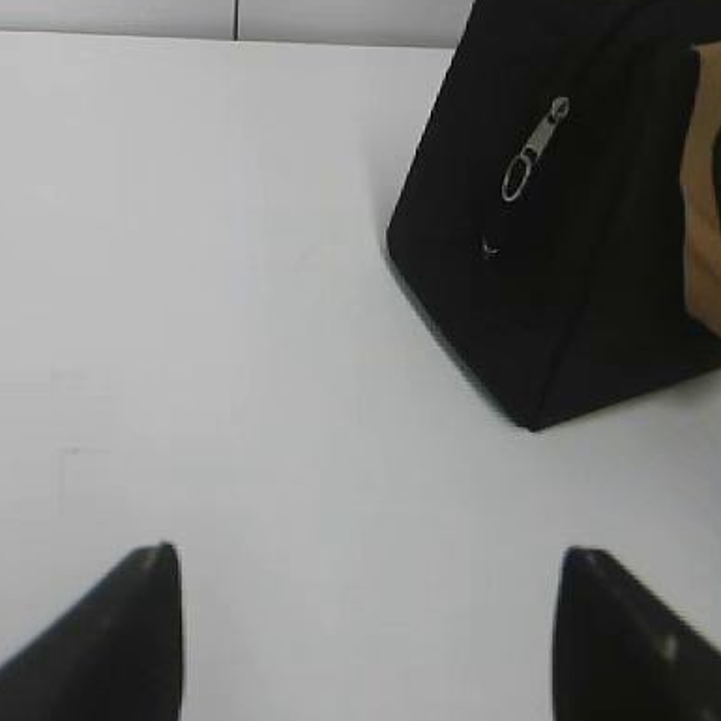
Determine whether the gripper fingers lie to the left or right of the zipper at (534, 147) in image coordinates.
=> left
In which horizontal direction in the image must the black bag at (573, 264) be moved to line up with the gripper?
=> left
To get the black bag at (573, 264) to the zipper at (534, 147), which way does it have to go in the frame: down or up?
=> up
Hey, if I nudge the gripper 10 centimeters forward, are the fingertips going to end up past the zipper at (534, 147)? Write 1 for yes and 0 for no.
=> 0
